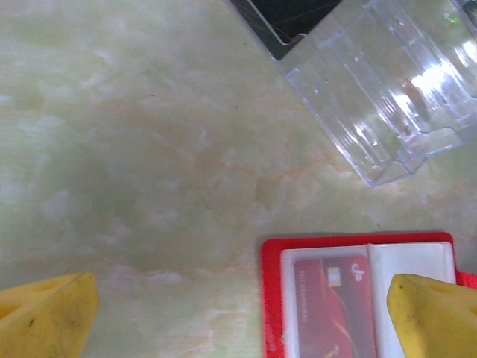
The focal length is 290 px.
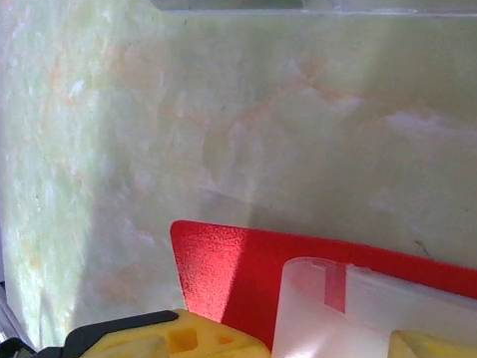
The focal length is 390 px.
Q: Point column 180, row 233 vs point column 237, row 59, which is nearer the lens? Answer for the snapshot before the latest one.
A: Point column 180, row 233
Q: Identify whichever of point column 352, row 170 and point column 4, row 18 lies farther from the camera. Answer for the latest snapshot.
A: Point column 4, row 18
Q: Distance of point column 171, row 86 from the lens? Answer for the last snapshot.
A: About 179 mm
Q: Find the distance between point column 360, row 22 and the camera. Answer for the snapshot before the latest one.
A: About 182 mm
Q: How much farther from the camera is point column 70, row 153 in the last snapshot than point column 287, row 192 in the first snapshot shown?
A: 103 mm
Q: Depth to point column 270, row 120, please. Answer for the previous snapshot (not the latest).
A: About 192 mm
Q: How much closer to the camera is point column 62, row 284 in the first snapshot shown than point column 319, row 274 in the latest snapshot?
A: 35 mm
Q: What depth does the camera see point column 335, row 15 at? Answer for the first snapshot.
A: About 176 mm
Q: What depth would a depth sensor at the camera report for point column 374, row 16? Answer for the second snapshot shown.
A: About 101 mm
